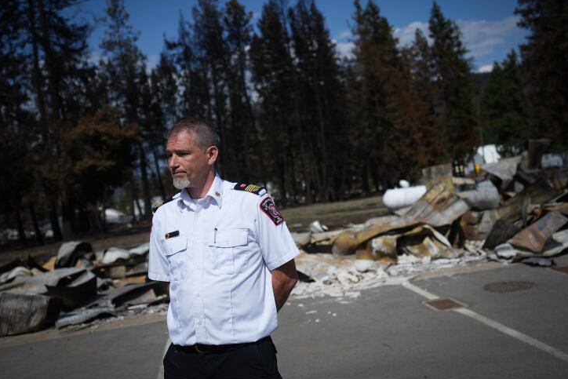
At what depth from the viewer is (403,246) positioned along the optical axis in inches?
379

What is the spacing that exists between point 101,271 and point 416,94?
107 ft

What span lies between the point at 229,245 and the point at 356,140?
1650 inches

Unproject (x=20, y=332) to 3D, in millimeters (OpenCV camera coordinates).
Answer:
(-4009, 2168, 6996)

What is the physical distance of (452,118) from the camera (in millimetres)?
40201

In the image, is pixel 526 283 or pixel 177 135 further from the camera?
pixel 526 283

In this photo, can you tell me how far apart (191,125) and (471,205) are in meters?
10.6

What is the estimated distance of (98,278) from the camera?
9.47 metres

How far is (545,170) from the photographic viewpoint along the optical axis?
14.3m

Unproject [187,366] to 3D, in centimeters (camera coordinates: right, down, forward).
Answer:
(-50, 92, 240)

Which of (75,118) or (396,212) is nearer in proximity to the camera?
(396,212)

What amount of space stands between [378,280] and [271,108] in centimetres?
3799

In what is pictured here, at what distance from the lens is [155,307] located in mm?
7805

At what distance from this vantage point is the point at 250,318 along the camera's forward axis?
2386mm

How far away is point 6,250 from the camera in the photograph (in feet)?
89.0

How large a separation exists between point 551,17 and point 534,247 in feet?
83.3

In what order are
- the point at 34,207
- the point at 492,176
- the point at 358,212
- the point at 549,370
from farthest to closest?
the point at 34,207 > the point at 358,212 > the point at 492,176 > the point at 549,370

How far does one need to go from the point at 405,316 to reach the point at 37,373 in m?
4.45

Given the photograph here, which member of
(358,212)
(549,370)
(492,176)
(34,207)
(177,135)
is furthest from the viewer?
(34,207)

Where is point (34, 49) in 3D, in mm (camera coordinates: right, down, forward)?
(-14868, -8337, 27292)

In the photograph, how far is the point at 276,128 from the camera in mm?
47168

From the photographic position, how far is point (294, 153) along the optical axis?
5506 cm

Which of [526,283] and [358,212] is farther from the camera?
[358,212]
